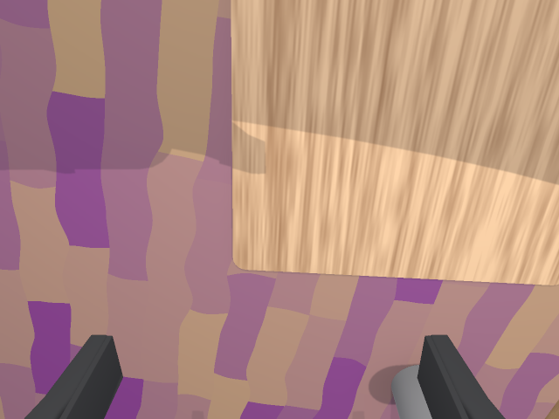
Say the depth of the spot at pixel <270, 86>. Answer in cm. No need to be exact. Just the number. 21
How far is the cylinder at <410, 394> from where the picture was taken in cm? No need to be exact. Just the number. 27
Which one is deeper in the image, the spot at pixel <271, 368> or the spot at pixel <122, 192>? spot at pixel <271, 368>
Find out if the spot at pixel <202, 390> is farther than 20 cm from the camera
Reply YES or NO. YES
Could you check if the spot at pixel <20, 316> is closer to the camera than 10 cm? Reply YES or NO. NO
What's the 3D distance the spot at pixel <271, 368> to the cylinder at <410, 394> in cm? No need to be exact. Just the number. 10
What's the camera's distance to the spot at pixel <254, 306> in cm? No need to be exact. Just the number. 27
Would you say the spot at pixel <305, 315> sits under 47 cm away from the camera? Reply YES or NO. YES
